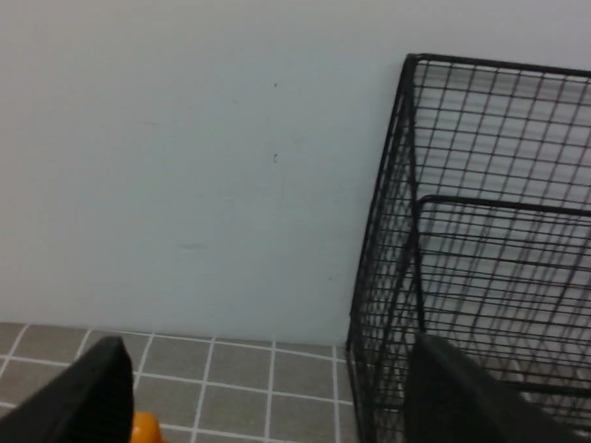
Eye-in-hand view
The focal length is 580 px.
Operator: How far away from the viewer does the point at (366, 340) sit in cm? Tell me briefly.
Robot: Estimated at 42.9 cm.
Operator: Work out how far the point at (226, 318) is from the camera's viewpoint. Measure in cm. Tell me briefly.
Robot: The depth is 47.6 cm.
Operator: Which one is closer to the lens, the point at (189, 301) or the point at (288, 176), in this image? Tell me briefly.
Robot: Should be the point at (288, 176).
